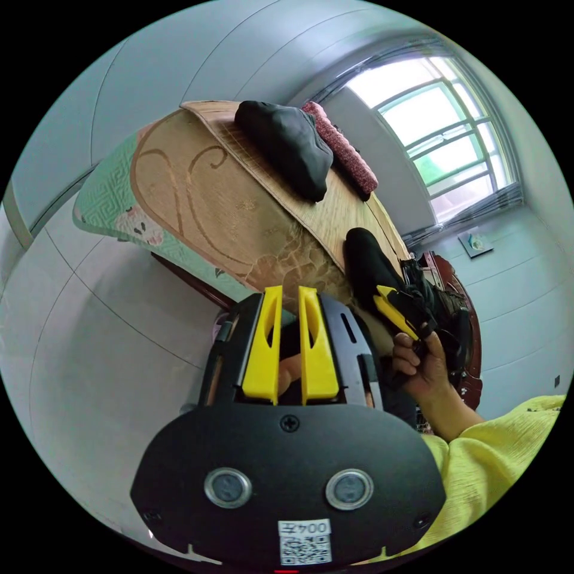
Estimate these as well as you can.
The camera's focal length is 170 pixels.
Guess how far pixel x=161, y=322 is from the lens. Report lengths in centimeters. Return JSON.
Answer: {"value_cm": 61.8}
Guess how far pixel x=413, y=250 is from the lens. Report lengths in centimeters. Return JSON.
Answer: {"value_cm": 258.5}
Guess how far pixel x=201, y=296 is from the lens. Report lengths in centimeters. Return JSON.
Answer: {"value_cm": 77.9}
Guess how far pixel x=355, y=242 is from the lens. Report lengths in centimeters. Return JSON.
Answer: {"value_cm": 41.0}
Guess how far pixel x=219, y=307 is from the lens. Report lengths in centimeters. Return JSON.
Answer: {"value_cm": 79.9}
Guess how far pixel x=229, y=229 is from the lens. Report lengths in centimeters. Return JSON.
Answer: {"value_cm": 31.4}
